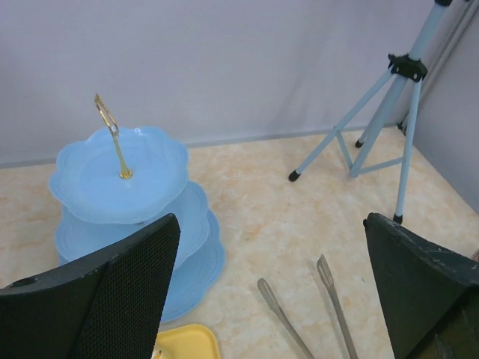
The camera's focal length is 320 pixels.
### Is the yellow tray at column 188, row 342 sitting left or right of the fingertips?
left

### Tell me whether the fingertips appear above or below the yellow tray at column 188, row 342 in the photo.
above

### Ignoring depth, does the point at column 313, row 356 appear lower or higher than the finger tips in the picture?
lower

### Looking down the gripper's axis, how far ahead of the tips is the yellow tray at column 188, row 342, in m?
0.038

